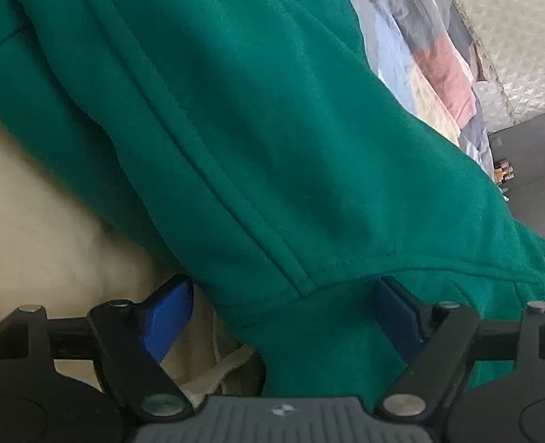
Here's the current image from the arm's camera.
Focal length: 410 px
**Question:** I'd like the distance from the camera to the surface at x=493, y=152. (in cm)
**Answer:** 146.8cm

**Question:** What is the depth value of the surface at x=1, y=255? (in cm)
**Answer:** 13.0cm

**Question:** Distance of the surface at x=22, y=33 from the lens? (in cm)
**Answer:** 11.3cm

**Question:** Checking: how far is the surface at x=201, y=189 from my camera right now? (in cm)
**Answer:** 12.7cm

**Question:** Which is the far one, the surface at x=117, y=57 or the surface at x=391, y=65?
**Answer:** the surface at x=391, y=65

